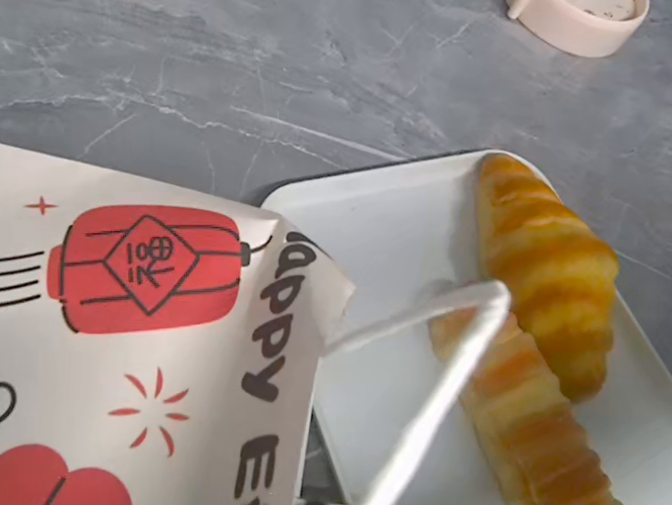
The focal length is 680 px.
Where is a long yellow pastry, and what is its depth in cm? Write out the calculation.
Position in the image: (543, 253)
Endpoints: (484, 161), (608, 353)
Span in pixels = √((608 − 484)² + (353 − 161)²) = 229 px
True span ≈ 13.2 cm
Distance = focal length × true span ÷ span in pixels = 680 × 13.2 ÷ 229 = 39.2 cm
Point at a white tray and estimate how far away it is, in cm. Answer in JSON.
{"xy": [388, 218], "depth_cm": 42.6}
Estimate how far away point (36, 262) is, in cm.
21.1
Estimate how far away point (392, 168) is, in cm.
43.8
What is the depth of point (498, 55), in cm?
56.2
